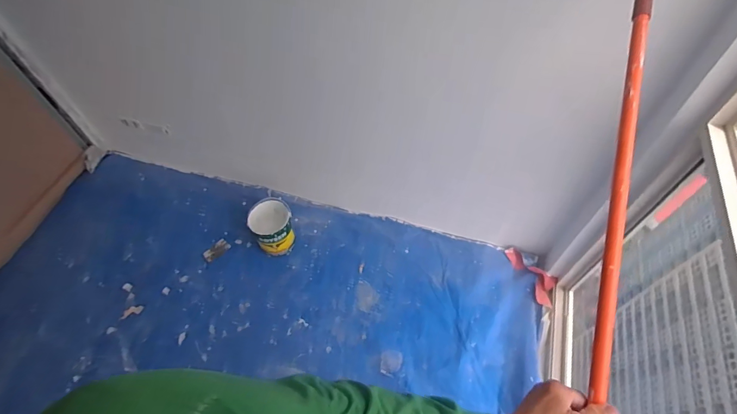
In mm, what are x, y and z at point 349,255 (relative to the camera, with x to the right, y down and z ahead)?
(-81, 208, 1693)

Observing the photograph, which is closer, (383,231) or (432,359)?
(432,359)

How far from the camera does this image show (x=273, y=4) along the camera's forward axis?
1.718 meters

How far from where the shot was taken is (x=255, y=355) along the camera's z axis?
1475 millimetres

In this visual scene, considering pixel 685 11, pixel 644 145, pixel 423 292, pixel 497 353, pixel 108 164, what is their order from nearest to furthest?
1. pixel 685 11
2. pixel 644 145
3. pixel 497 353
4. pixel 423 292
5. pixel 108 164

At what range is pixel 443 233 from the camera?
5.707ft

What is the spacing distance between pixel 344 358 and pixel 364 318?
168 millimetres

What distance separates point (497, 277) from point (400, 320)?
43.7 centimetres

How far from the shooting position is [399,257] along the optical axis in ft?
5.522

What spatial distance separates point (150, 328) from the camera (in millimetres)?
1532

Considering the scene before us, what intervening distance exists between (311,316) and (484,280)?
2.359ft

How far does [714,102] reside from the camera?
823 millimetres

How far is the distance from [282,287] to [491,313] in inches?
33.45

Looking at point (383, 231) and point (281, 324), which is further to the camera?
point (383, 231)

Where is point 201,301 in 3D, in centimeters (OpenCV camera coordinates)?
(-68.4, 38.9, 160.9)

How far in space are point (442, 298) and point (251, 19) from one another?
57.78 inches

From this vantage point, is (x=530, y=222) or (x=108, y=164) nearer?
(x=530, y=222)

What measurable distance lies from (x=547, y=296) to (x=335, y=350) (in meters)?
0.843

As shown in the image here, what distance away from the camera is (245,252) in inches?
67.39

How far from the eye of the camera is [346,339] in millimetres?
1529

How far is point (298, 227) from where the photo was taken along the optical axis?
1.781 metres

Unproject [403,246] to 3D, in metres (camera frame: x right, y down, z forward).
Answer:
(0.152, 0.174, 1.704)

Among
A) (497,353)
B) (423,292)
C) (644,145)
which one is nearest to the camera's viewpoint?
(644,145)
